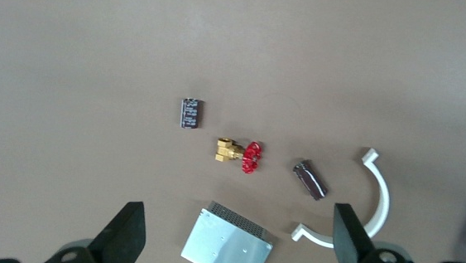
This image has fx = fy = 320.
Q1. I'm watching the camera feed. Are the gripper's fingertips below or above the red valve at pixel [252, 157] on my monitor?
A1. below

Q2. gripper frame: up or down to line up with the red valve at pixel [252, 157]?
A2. down

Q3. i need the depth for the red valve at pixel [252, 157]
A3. 50.5 cm

